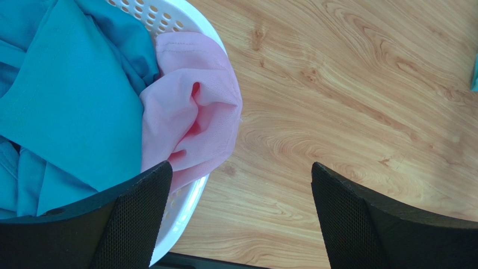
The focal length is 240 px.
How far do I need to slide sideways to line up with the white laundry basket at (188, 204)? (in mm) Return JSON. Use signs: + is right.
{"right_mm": -45}

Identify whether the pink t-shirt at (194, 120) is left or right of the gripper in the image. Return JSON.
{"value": "left"}

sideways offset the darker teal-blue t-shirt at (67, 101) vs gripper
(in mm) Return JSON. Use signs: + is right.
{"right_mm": -132}

